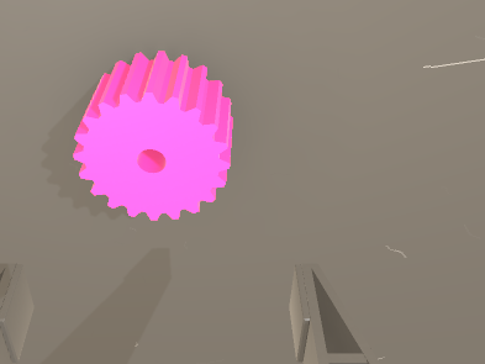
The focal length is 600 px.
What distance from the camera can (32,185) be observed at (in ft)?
0.63

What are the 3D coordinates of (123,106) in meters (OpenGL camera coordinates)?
(-0.029, 0.018, -0.146)

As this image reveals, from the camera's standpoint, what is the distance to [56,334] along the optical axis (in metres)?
0.24

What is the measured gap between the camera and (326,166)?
184 mm

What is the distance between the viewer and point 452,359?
0.24 m

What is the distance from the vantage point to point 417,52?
0.16 m

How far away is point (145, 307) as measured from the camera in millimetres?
225

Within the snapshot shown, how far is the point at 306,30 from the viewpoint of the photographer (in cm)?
15.7

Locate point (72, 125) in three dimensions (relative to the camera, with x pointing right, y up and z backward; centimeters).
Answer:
(-5.1, 1.7, -17.7)

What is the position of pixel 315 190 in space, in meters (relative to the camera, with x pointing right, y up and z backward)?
(0.023, -0.003, -0.190)

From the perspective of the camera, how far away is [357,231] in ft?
0.66

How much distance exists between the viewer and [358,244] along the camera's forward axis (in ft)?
0.67
